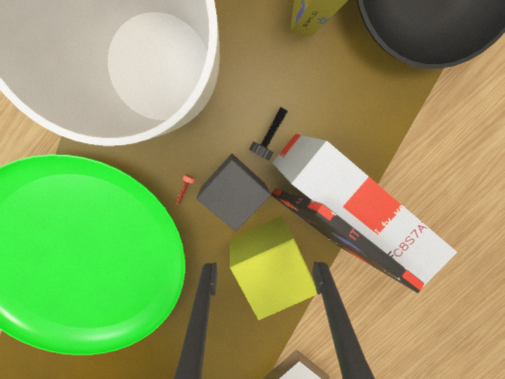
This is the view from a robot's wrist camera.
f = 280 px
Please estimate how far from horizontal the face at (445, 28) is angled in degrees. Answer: 27°
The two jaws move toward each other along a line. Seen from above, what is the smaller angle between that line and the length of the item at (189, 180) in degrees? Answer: 64°
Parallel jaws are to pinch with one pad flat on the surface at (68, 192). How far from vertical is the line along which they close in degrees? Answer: 0°
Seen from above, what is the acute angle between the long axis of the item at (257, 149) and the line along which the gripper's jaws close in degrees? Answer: 61°
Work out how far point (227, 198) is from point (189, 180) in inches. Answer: 2 inches
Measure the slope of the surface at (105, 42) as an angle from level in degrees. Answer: 80°
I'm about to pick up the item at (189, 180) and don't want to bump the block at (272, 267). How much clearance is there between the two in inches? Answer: 2 inches
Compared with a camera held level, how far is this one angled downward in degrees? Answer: 75°
